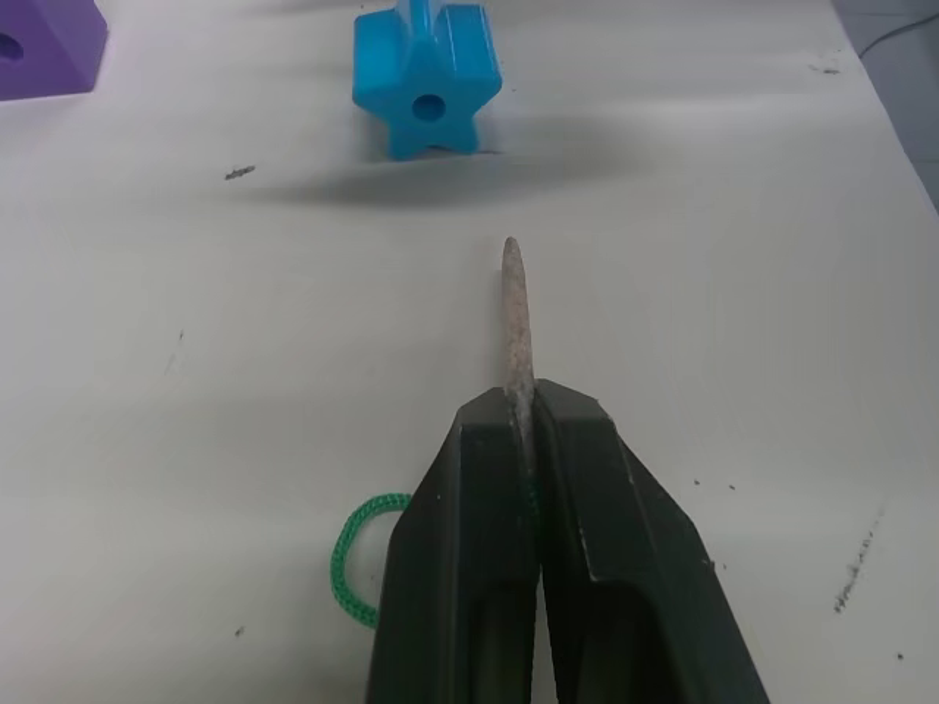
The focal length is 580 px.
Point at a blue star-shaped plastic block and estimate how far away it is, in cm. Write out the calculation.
Position in the image: (426, 55)
Opposite edges: (354, 79), (501, 79)
Apparent size = 501 − 354 = 147 px
True size ≈ 3.1 cm
Depth = focal length × true size ÷ apparent size = 580 × 3.1 ÷ 147 = 12.2 cm
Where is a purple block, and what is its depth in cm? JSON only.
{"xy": [53, 40], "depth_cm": 14.5}
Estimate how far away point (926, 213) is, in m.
0.14
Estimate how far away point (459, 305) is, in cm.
11.9
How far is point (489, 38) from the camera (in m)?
0.13
